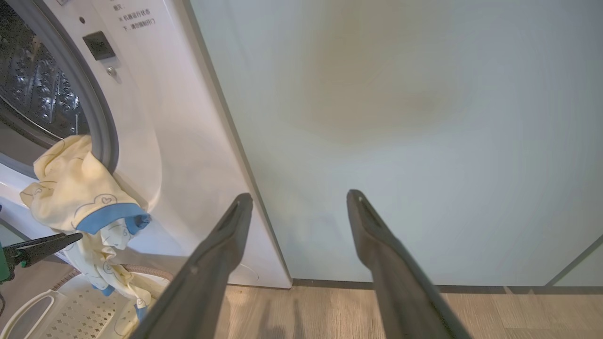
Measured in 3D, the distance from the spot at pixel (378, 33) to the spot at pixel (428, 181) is 15.6 centimetres.
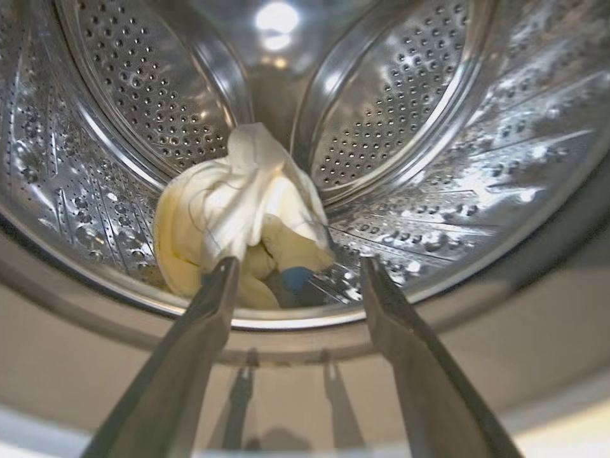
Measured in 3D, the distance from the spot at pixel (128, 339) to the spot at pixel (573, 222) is 22.1 centimetres.
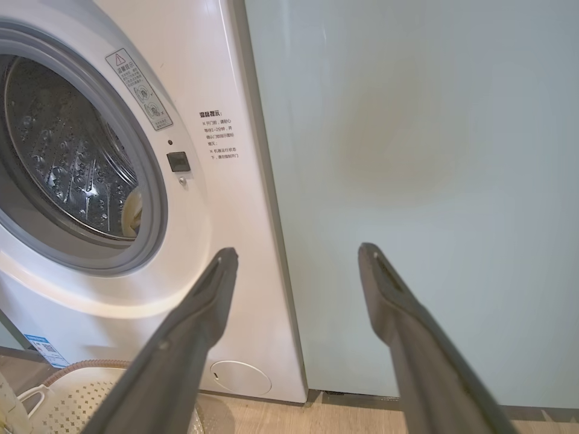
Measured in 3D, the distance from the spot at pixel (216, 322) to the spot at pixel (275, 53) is 23.0 centimetres.
